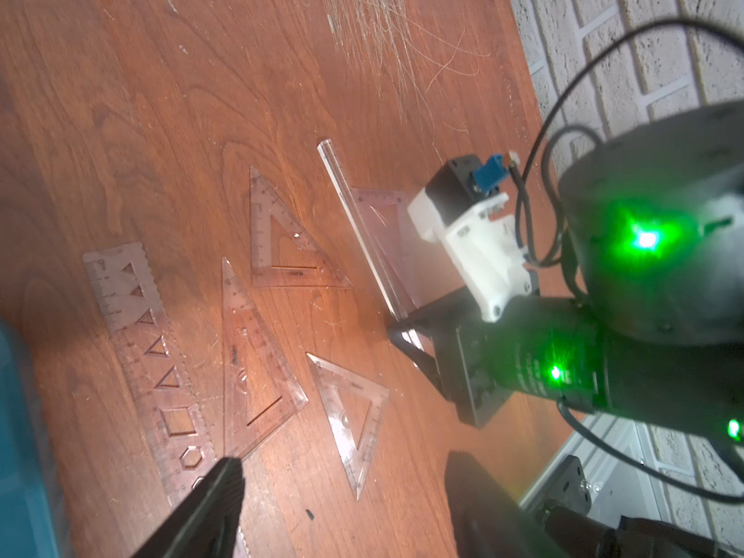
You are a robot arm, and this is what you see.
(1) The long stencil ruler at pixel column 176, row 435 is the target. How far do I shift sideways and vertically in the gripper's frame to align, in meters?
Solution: left 0.109 m; down 0.080 m
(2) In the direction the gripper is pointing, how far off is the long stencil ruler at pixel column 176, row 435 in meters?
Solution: 0.072 m
